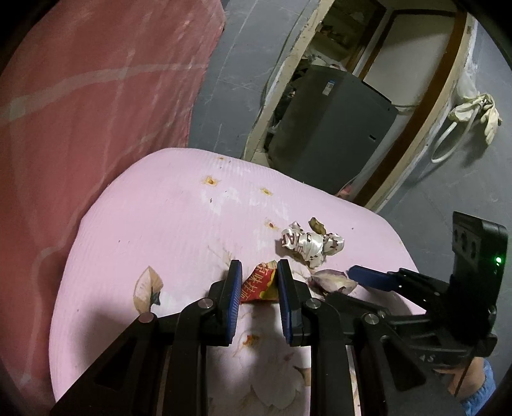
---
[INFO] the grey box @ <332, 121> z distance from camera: 92.1 centimeters
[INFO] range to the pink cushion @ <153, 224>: 13.1 centimeters
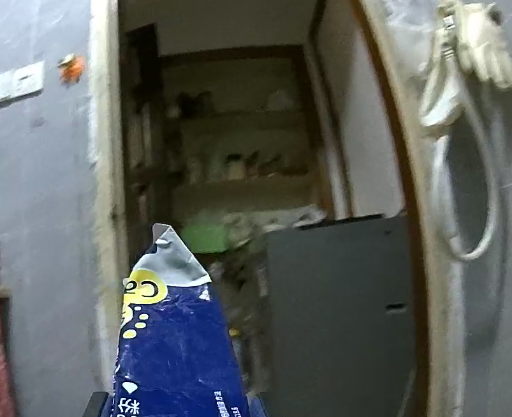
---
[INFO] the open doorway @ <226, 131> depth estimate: 219.1 centimeters
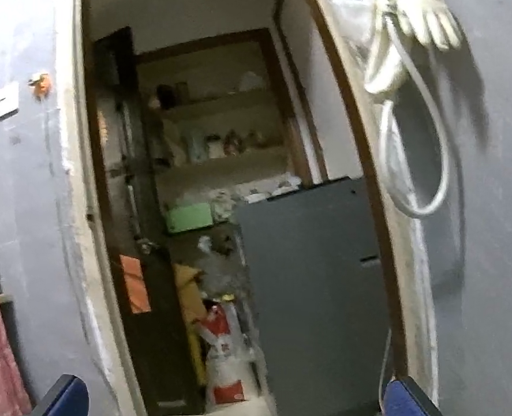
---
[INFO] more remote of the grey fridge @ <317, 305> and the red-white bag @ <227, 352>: the red-white bag
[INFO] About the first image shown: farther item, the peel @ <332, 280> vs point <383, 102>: point <383, 102>
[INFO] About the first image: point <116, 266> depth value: 9.7 centimeters
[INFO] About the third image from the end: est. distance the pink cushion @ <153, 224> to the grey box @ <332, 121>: 106.2 centimeters
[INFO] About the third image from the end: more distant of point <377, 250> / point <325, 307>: point <377, 250>
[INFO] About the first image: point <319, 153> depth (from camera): 106.2 centimeters
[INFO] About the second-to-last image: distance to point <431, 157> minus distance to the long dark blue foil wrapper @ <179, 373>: 70.2 centimeters
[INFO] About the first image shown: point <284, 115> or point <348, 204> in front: point <348, 204>
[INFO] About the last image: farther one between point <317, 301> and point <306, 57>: point <306, 57>
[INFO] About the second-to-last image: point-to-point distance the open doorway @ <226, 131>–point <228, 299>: 97.6 centimeters
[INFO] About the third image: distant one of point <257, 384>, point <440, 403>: point <257, 384>
